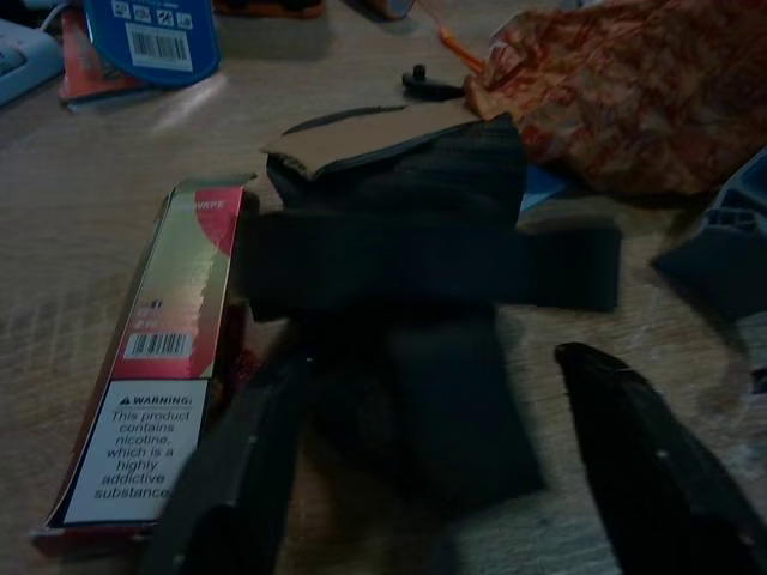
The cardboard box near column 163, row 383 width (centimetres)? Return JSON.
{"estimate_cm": 3.7}
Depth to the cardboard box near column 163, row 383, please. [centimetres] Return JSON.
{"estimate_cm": 13.6}
